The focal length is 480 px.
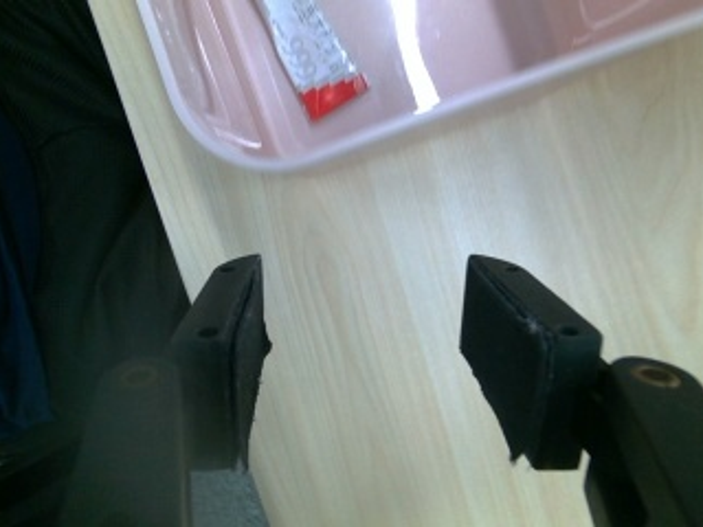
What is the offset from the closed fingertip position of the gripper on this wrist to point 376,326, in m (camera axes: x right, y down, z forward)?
(0.011, 0.026, 0.138)

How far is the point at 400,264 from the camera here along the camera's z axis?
0.247 m

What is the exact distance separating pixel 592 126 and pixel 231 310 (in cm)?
22.5

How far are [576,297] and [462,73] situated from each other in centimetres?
12.7

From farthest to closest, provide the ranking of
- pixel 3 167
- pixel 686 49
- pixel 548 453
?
pixel 3 167, pixel 686 49, pixel 548 453

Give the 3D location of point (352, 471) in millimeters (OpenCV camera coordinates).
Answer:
(0, 113, 261)

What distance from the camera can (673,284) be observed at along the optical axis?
251 mm

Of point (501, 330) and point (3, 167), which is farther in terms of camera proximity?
point (3, 167)

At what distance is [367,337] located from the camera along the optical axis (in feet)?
0.824

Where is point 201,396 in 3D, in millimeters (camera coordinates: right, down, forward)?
(-23, 21, 73)

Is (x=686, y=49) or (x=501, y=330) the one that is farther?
(x=686, y=49)

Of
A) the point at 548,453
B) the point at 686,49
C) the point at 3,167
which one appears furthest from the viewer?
the point at 3,167

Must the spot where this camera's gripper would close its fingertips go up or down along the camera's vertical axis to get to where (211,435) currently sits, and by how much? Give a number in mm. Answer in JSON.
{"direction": "down", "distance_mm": 21}

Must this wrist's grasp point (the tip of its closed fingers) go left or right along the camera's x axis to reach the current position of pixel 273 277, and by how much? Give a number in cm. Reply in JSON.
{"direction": "left", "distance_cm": 4.2}

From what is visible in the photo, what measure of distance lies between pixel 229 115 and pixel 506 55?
0.138 meters

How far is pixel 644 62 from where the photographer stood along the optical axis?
0.779 feet

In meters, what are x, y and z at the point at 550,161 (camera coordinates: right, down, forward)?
(0.098, -0.051, 0.242)

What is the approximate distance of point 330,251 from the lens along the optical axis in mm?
245

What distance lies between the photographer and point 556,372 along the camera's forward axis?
0.240 feet

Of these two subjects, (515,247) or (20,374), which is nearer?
(515,247)

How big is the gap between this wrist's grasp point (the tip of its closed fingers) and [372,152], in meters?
0.141

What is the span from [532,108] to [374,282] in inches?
4.54

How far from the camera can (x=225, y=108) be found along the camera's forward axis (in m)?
0.235

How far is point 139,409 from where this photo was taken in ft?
0.195

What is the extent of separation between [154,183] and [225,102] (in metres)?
0.055

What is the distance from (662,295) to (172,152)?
260 mm

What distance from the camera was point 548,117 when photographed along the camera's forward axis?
0.240m
